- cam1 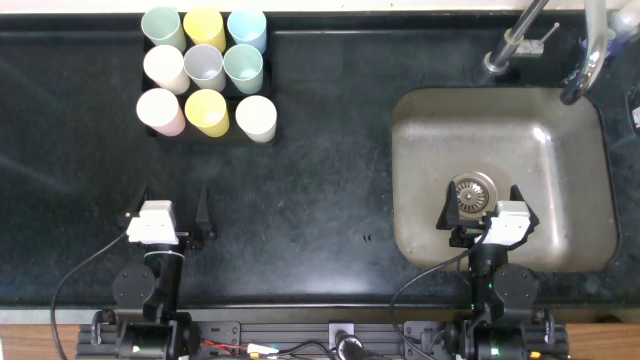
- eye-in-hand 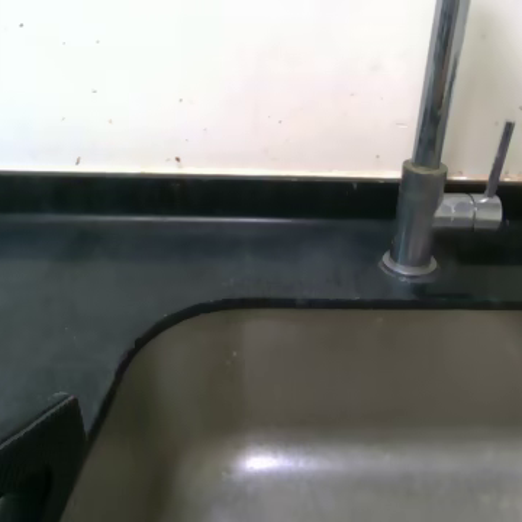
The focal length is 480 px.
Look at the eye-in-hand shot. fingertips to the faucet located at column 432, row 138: 12.4 inches
